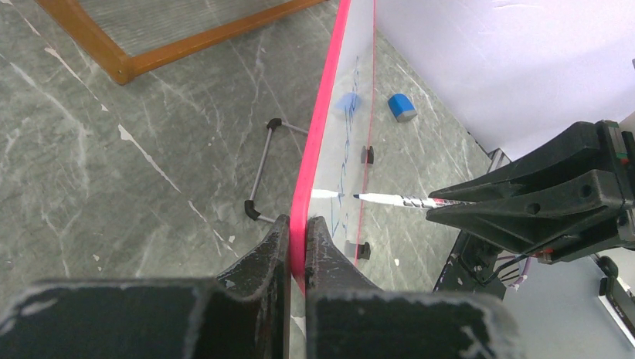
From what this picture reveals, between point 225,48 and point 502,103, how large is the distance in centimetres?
60.8

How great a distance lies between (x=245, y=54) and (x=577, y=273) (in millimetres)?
846

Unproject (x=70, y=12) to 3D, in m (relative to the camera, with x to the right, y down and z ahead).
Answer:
(-0.270, -0.183, 0.361)

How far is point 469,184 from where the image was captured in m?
0.264

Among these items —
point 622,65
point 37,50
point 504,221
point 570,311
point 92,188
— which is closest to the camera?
point 504,221

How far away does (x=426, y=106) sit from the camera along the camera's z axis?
718 mm

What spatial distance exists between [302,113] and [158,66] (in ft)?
0.676

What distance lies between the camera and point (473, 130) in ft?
2.671

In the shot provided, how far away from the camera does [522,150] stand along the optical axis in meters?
0.774

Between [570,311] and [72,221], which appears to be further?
[570,311]

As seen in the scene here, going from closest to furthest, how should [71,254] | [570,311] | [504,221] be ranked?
1. [504,221]
2. [71,254]
3. [570,311]

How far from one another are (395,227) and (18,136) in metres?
0.466

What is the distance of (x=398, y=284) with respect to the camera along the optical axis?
18.41 inches

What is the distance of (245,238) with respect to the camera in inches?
15.03

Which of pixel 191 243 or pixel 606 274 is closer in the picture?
pixel 191 243

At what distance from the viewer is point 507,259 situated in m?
0.601

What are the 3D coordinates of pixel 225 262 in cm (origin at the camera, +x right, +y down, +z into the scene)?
(-9.9, 9.0, 36.0)

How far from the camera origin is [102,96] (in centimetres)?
36.8

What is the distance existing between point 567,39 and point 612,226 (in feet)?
1.935

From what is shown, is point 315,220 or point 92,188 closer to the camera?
point 315,220

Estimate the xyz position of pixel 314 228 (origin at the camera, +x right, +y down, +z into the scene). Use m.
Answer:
(-0.001, 0.018, 0.121)

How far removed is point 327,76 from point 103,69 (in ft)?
1.103

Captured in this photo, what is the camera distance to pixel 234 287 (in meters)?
0.072
